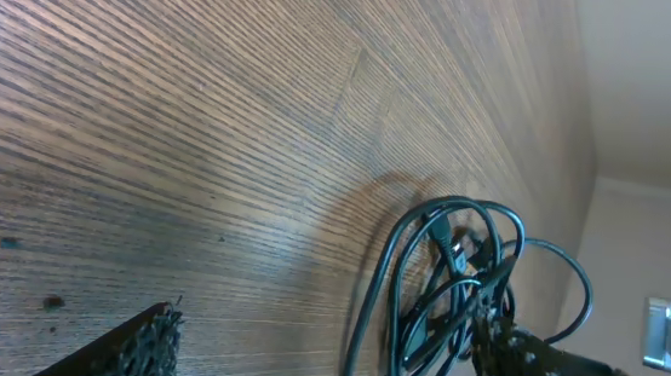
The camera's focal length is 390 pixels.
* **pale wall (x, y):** (644, 90)
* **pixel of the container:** No container visible
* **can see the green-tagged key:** N
